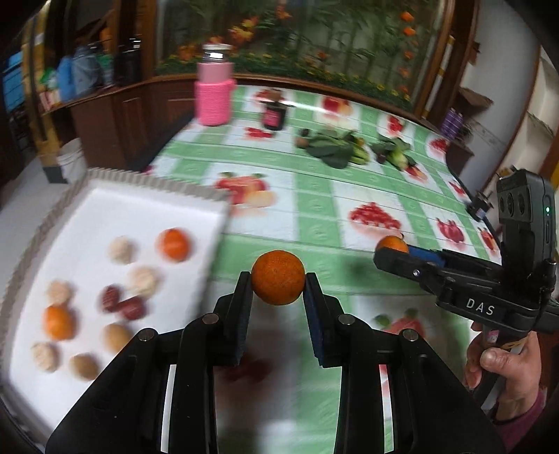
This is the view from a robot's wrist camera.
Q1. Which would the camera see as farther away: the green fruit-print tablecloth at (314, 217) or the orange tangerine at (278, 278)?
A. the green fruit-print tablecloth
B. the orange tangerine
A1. A

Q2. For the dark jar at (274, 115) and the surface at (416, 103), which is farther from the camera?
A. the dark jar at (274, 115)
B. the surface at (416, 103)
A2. B

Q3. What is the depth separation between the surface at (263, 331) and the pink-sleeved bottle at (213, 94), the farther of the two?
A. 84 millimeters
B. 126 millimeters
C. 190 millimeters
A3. C

